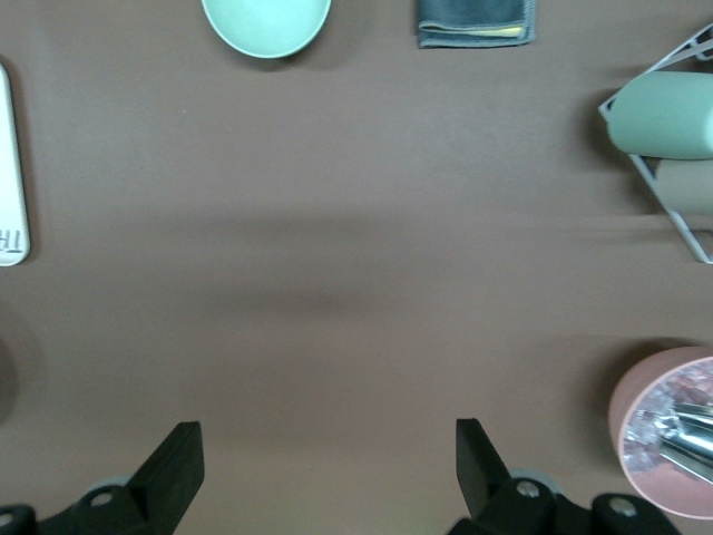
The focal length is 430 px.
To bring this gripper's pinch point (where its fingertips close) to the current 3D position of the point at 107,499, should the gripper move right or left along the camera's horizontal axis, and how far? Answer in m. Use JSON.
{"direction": "left", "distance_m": 0.049}

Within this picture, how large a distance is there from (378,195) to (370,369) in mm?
228

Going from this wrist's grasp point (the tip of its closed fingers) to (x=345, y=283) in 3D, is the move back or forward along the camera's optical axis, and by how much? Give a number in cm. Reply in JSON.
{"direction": "forward", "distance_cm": 38.6}

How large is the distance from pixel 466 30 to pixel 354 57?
125 mm

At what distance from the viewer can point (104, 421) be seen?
627 mm

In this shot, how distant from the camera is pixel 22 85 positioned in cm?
52.8

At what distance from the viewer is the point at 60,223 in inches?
22.21

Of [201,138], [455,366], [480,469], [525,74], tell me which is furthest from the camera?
[455,366]

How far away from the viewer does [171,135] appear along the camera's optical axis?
1.727 feet

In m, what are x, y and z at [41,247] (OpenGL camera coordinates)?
(-0.427, 0.029, -0.574)

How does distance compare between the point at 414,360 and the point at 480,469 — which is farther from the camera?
the point at 414,360

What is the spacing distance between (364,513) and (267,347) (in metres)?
0.286

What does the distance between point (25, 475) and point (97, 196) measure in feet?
1.515

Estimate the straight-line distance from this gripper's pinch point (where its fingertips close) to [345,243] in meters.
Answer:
0.385

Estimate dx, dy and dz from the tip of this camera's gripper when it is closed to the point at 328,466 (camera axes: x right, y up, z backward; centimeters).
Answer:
(-3.3, -22.1, -44.7)

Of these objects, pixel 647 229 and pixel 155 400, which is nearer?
pixel 647 229

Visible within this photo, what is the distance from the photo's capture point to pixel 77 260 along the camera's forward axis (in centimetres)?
57.4

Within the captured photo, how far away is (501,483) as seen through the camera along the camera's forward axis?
0.364ft

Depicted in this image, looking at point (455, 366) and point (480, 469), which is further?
point (455, 366)

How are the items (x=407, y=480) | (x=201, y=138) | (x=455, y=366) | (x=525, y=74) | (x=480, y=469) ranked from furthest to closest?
(x=407, y=480) → (x=455, y=366) → (x=201, y=138) → (x=525, y=74) → (x=480, y=469)

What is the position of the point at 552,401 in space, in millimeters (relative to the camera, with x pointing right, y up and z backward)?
(252, -174, -561)

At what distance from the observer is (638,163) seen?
18.69 inches

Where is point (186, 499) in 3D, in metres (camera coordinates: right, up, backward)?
(-0.055, -0.073, -0.135)

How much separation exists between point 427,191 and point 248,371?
33.7cm

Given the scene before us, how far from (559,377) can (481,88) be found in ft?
1.214

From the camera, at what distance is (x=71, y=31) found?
509 millimetres

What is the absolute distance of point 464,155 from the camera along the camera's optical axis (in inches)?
19.80
